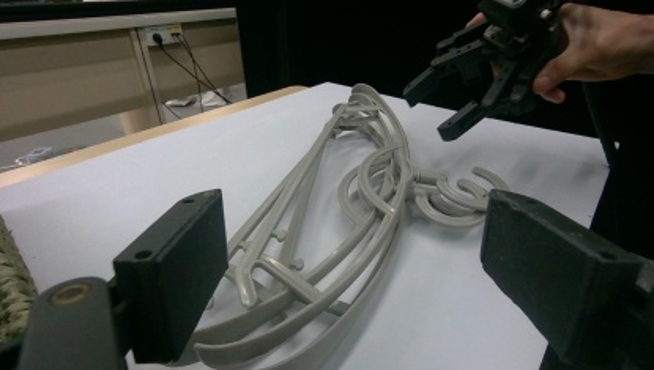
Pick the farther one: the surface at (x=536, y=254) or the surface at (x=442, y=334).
surface at (x=442, y=334)

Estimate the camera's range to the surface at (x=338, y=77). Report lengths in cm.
135.4

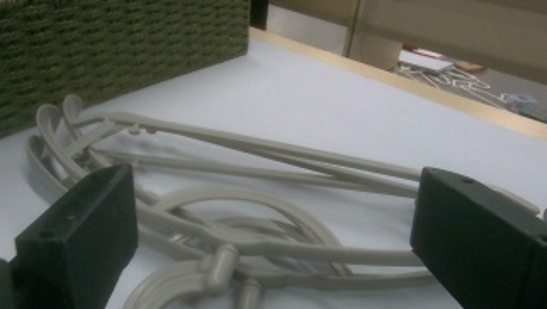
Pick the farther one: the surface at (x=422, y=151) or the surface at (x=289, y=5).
surface at (x=289, y=5)

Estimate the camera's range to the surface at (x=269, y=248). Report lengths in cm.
22.3

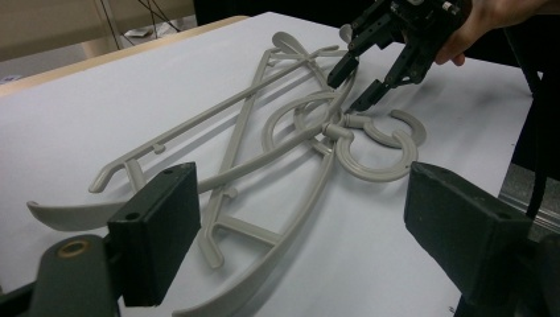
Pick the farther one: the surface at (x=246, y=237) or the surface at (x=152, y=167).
surface at (x=152, y=167)

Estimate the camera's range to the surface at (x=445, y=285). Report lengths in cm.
18.1

